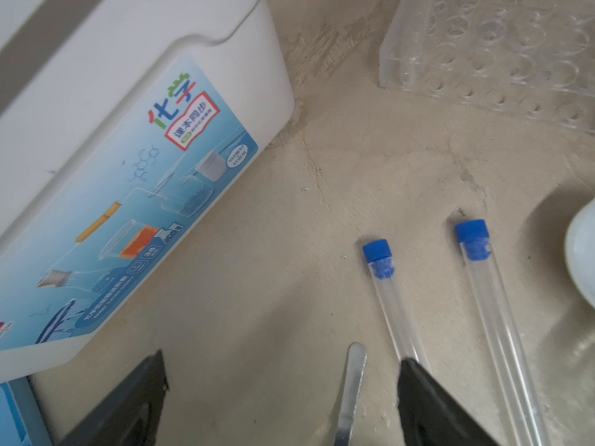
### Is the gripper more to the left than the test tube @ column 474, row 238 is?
Yes

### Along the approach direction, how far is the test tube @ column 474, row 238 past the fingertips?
Approximately 77mm

